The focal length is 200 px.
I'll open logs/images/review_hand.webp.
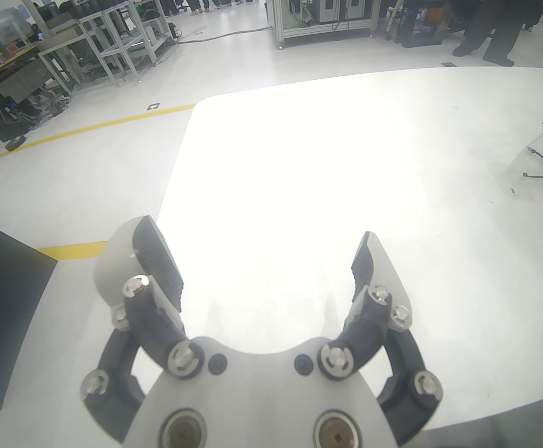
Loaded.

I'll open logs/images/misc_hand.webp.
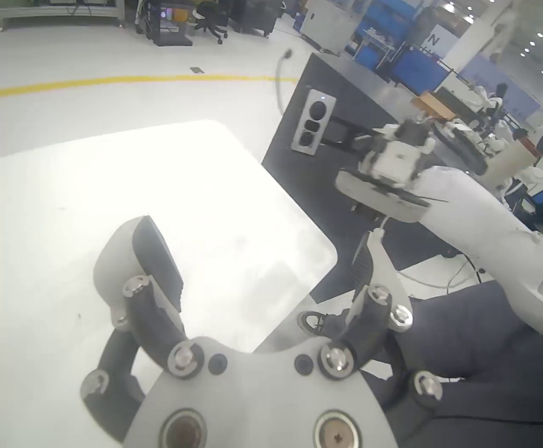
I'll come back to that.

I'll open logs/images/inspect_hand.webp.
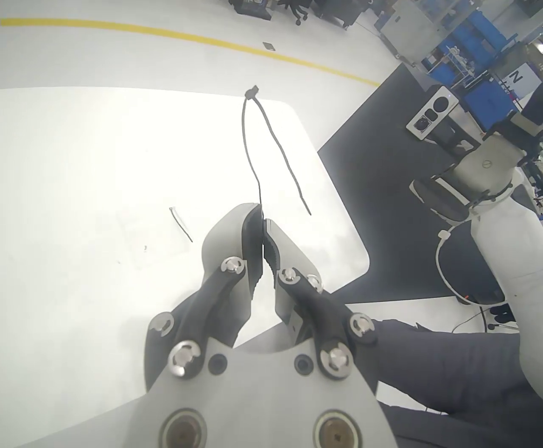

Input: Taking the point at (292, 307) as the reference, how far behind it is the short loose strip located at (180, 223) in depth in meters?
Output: 0.30 m
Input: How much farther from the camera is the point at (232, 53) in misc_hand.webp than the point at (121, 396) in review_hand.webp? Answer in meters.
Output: 2.68 m
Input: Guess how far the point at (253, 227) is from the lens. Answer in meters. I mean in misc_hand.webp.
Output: 0.49 m
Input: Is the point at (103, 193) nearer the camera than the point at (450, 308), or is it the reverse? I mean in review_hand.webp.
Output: The point at (450, 308)
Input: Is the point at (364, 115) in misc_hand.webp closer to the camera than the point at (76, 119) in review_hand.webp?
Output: Yes
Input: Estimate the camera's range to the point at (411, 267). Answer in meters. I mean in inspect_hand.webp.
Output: 0.69 m
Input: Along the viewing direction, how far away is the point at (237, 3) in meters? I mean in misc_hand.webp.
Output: 2.94 m
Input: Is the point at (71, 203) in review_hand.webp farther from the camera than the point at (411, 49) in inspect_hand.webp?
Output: No
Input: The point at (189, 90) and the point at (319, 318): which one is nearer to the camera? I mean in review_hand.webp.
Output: The point at (319, 318)
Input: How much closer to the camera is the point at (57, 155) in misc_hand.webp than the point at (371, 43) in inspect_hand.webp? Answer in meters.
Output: 3.32 m
